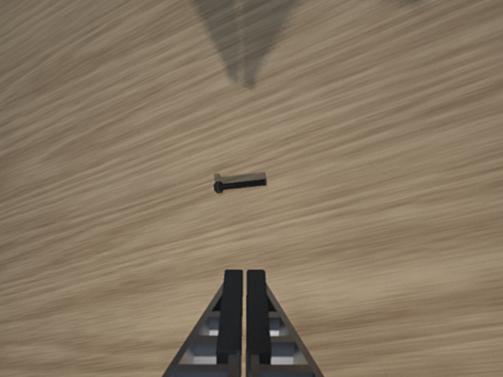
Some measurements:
<question>hey which is nearer the gripper tips, the spot at [288, 35] or the bolt?</question>
<answer>the bolt</answer>
<question>Is the spot at [470, 297] beyond where the jaws end up after a 2.2 centimetres advance along their pointing direction?</question>
<answer>yes</answer>
<question>What's the planar correction from the current tool axis to the spot at [470, 297]?</question>
<answer>Roughly 10.8 centimetres right and 4.0 centimetres down.</answer>
